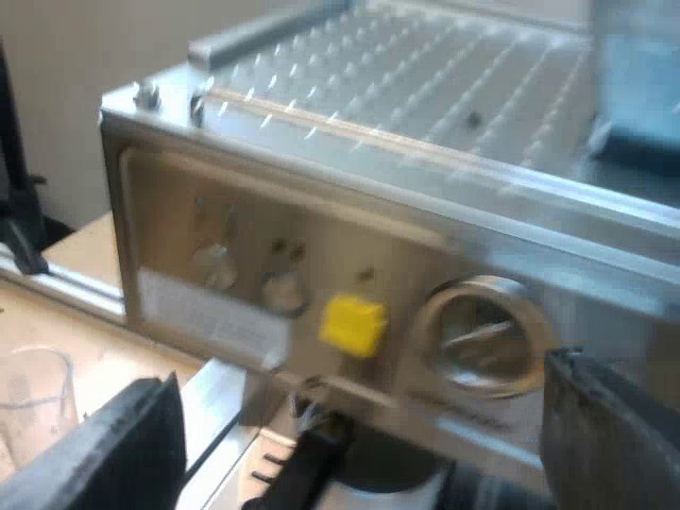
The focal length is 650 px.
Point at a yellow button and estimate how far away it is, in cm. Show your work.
Location: (353, 325)
Endpoints: (323, 315), (384, 335)
Apparent size = √((384 − 323)² + (335 − 315)²) = 64 px
Actual size ≈ 2.4 cm
Depth = focal length × actual size ÷ apparent size = 650 × 2.4 ÷ 64 = 24.4 cm
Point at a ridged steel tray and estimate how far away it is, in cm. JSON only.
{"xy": [446, 86], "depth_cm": 30.6}
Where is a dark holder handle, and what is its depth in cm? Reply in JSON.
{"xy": [308, 466], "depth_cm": 29.1}
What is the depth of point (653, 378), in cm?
20.1
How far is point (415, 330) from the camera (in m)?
0.23
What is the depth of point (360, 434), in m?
0.32
